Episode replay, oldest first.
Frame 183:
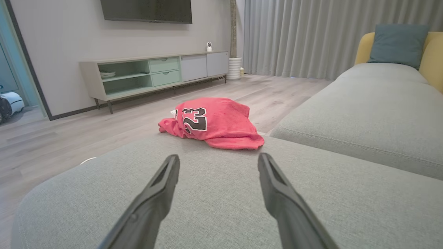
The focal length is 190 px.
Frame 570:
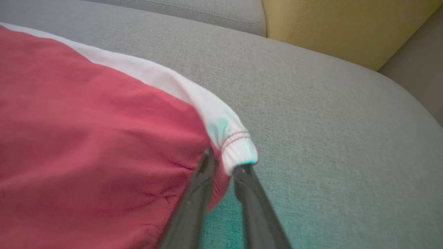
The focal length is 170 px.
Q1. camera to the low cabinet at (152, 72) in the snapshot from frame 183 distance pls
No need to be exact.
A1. 7ft

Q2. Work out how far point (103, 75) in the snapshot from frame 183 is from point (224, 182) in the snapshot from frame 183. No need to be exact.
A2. 7ft

